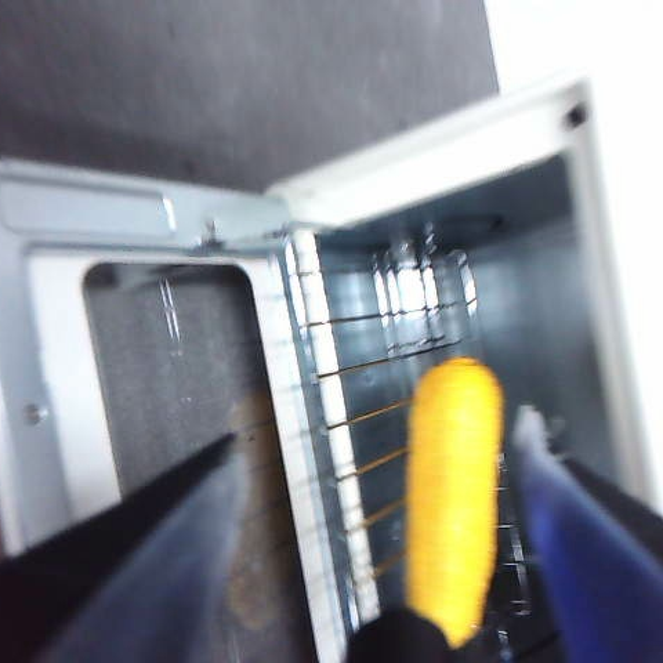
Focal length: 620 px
how much sideways and how much vertical for the gripper to target the corn at (453, 499)
Roughly is fine.
Right by 31 millimetres, down by 109 millimetres
The corn at (453, 499) — depth? Roughly is fine.
294 millimetres
